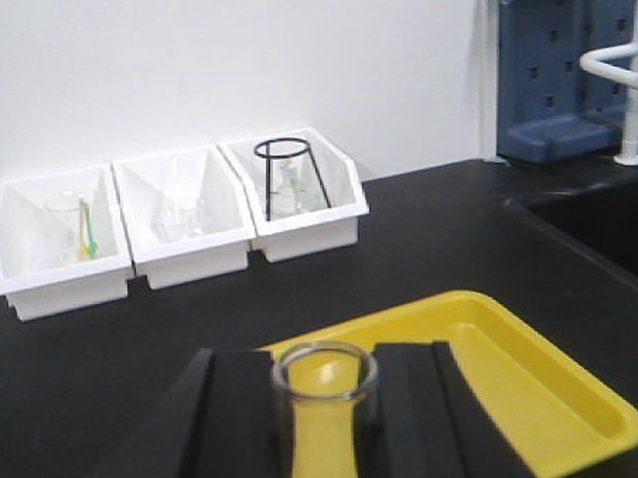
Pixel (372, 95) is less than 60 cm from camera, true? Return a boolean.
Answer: false
